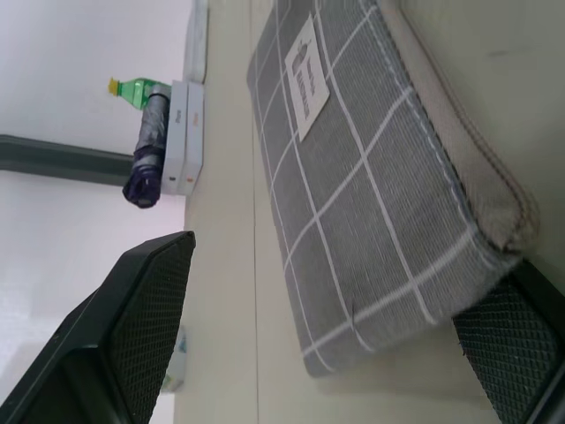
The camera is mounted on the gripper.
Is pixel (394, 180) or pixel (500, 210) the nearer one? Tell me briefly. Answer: It's pixel (500, 210).
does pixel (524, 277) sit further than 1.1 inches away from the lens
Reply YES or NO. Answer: YES
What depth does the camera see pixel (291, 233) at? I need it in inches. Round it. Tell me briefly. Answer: Around 7 inches.
